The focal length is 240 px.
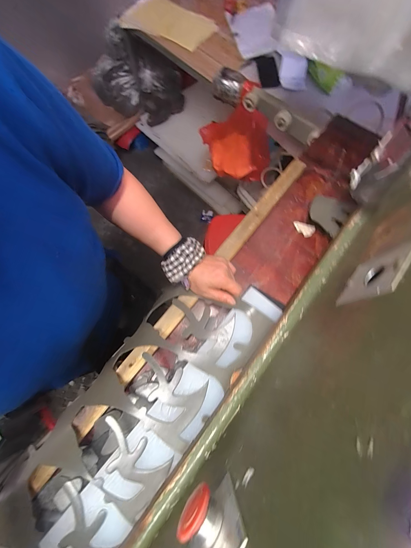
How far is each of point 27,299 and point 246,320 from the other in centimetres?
32.1

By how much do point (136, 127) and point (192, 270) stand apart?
52.67 inches

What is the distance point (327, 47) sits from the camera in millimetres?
397

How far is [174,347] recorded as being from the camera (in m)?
0.41

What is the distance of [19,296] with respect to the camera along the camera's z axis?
0.22 metres

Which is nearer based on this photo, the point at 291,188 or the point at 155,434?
the point at 155,434

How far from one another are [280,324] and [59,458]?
0.40 meters

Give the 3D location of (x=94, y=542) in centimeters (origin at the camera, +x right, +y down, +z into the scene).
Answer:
(-15.3, 36.8, 32.3)

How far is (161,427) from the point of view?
370 millimetres

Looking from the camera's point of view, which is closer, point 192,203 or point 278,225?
point 278,225

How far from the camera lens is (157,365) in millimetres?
401

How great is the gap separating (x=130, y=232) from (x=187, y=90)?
4.805ft

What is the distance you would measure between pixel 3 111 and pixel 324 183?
595 mm

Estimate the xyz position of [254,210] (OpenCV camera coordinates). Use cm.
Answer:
(10.6, -13.9, 52.2)

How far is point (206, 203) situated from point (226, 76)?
857mm

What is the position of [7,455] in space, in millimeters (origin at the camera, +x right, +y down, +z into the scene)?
(-653, 597, 768)

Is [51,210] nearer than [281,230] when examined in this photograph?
Yes

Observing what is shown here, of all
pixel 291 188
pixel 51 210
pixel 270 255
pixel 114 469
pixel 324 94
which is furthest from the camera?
pixel 324 94

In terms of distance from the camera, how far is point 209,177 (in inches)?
51.70

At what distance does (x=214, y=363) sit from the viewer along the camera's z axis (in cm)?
40.3

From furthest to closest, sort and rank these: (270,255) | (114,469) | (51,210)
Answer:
(270,255), (114,469), (51,210)

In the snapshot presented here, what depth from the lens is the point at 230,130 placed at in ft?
2.92

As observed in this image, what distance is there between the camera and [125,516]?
0.33 m
